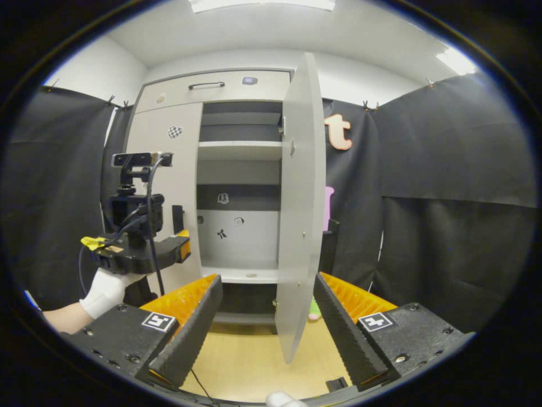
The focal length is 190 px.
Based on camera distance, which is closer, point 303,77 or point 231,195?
point 303,77

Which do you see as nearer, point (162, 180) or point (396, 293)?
point (162, 180)

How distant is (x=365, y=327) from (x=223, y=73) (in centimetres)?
68.7

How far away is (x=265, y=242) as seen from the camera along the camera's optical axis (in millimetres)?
785

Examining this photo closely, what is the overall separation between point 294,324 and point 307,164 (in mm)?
323

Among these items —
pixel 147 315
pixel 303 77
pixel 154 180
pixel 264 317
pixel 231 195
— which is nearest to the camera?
pixel 147 315

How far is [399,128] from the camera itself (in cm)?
86.3

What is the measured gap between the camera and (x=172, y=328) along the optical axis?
5.8cm

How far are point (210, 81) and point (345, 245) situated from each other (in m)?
1.20

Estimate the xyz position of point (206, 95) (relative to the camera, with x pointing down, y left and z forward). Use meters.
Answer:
(-0.370, 0.191, 0.428)

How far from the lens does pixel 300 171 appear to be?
287 mm

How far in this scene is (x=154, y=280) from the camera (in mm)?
456

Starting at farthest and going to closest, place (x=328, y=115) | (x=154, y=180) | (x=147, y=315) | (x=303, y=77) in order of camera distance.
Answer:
(x=328, y=115) > (x=154, y=180) > (x=303, y=77) > (x=147, y=315)

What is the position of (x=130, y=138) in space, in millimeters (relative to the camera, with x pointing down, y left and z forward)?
(-231, 429, 400)

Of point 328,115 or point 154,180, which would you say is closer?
point 154,180

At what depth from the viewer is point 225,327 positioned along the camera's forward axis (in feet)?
1.97

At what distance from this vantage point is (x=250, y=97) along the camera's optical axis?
441mm

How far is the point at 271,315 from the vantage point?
58.3 centimetres

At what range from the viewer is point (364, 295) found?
0.311 ft

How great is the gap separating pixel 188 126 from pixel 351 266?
1.26 m

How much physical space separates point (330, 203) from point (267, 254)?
1.706 ft

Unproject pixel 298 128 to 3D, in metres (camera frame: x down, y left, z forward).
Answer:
(-0.146, -0.048, 0.285)

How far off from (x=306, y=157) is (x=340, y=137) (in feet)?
3.17
